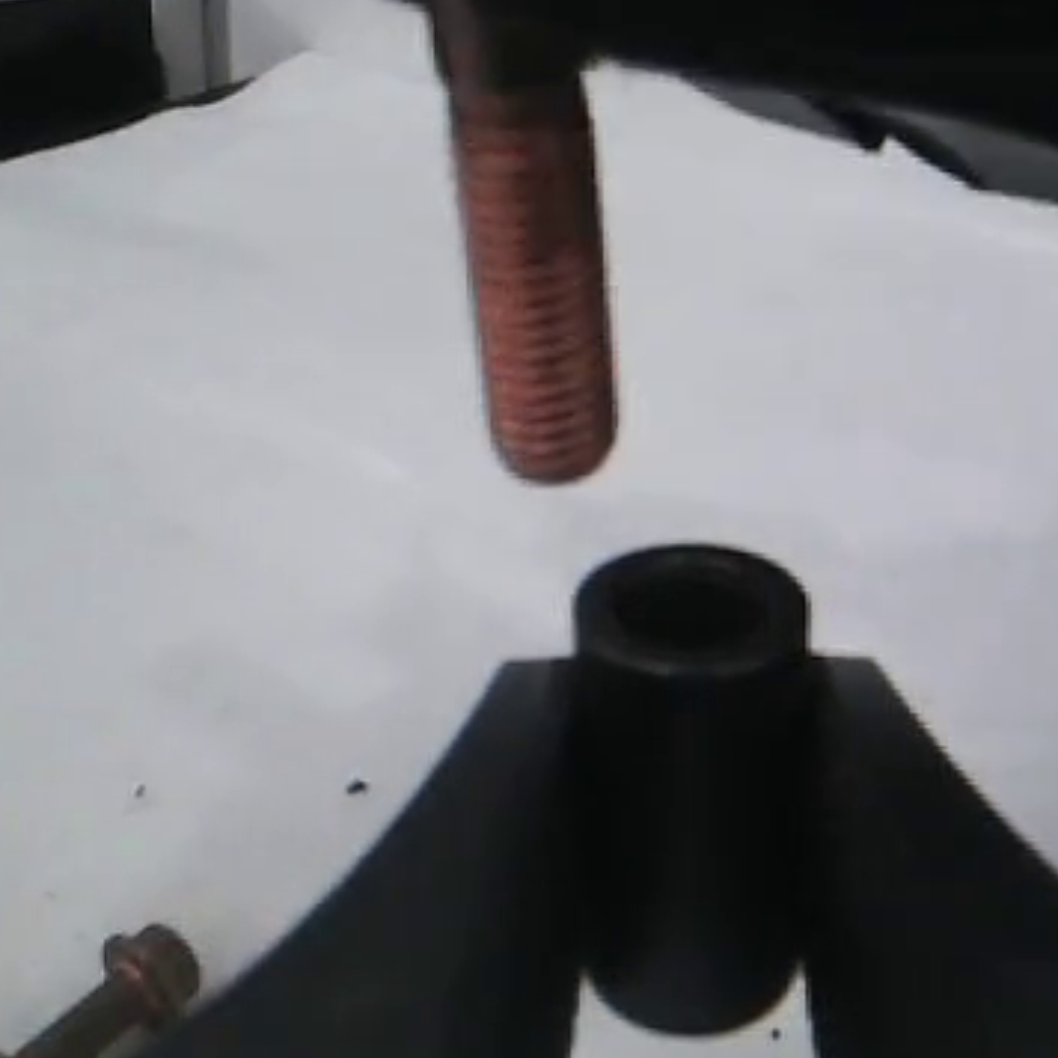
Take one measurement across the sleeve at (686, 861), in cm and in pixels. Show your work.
Real size: about 3.6 cm
Endpoints: (678, 1035), (702, 546)
Size in pixels = sqrt((702 - 678)^2 + (1035 - 546)^2) = 490 px
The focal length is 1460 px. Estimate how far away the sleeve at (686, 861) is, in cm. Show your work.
Distance = focal length * real size / size in pixels = 1460 * 3.6 / 490 = 10.7 cm
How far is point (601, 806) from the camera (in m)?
0.107
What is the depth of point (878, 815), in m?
0.090
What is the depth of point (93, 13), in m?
0.778
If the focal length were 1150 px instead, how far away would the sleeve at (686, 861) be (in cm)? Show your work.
Distance = focal length * real size / size in pixels = 1150 * 3.6 / 490 = 8.4 cm
